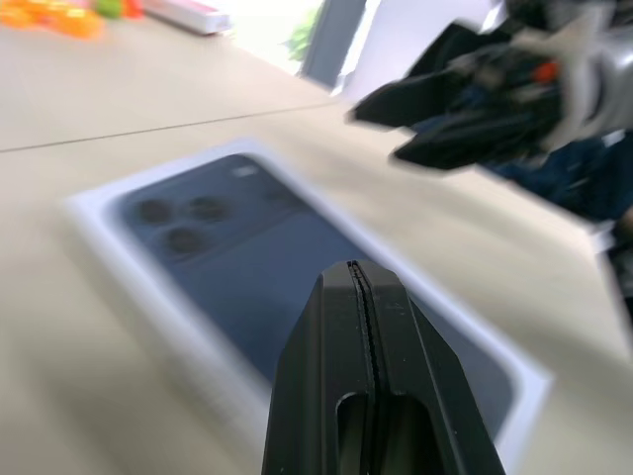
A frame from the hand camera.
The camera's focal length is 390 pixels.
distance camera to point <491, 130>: 188 mm
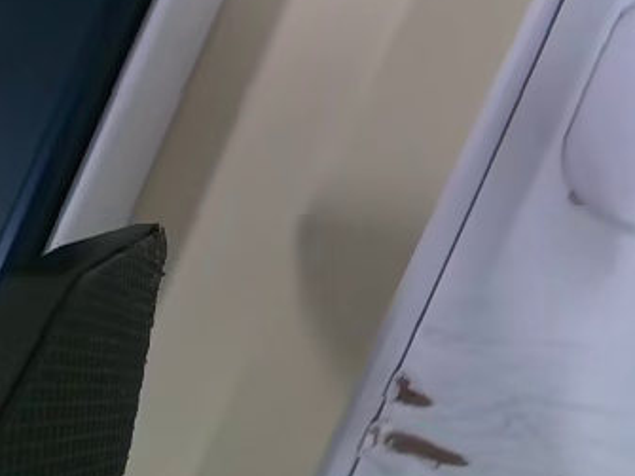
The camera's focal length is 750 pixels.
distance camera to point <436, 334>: 125 mm
